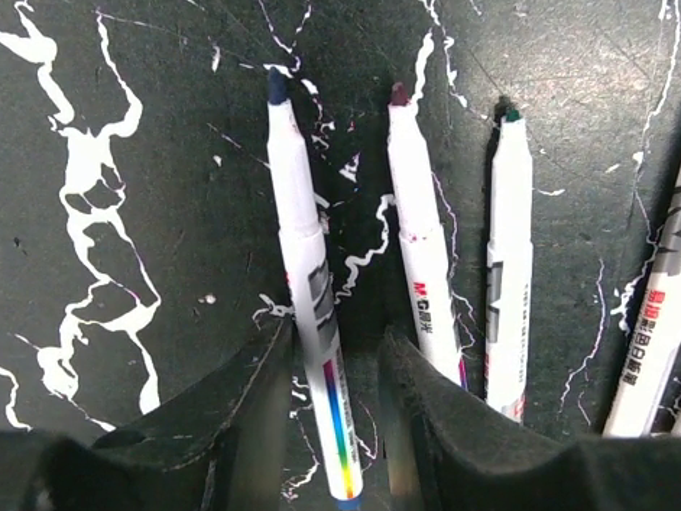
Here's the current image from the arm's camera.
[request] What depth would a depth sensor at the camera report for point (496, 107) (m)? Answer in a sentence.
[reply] Relative to the camera, point (496, 107) sits at a depth of 0.116 m.
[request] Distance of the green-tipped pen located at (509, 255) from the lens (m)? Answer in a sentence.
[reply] The green-tipped pen located at (509, 255) has a depth from the camera of 0.125 m.
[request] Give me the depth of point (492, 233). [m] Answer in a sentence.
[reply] The range from the camera to point (492, 233) is 0.126 m.
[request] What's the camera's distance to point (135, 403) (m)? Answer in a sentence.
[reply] Point (135, 403) sits 0.171 m from the camera.
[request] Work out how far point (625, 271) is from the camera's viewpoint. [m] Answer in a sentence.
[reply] Seen from the camera, point (625, 271) lies at a depth of 0.134 m.
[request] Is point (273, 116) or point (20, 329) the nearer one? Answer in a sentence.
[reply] Of point (20, 329) and point (273, 116), the one nearer the lens is point (273, 116).
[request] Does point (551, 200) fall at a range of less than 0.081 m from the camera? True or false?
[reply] false
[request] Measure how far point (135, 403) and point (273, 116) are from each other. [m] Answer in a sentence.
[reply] In the real scene, point (135, 403) and point (273, 116) are separated by 0.103 m, point to point.
